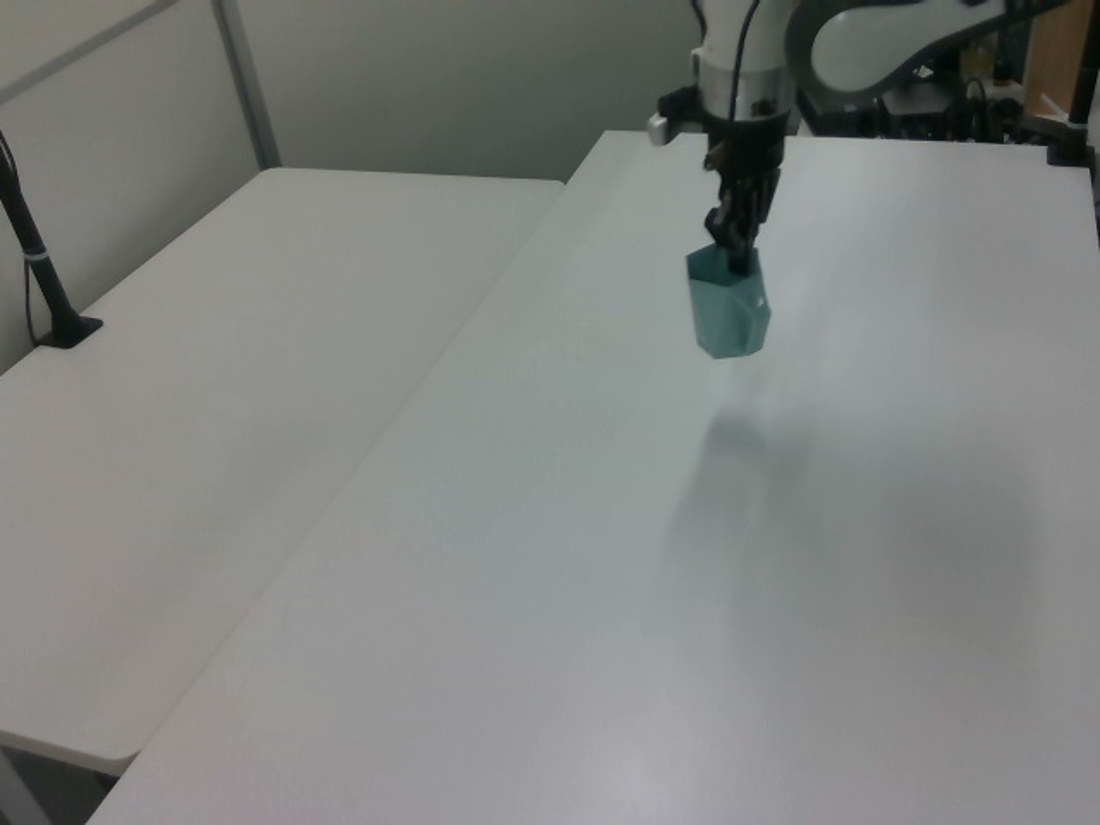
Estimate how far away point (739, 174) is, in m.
1.008
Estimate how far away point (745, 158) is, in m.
0.997
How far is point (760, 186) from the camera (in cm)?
105.4
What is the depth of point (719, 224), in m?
1.025
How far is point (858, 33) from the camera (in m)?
0.807
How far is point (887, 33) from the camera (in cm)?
80.5
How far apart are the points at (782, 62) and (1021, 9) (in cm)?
20.7
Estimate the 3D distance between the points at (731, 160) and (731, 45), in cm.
11.3
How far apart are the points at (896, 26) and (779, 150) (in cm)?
21.1
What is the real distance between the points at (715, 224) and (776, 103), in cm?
12.8
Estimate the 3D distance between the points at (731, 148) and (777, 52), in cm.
10.0
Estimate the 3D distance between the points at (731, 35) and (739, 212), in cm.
18.5
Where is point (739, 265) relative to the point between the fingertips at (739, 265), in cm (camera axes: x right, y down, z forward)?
-0.4, 0.3, -2.0
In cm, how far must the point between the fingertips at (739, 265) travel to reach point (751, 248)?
2.6
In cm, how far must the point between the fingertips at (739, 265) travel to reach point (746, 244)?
3.6
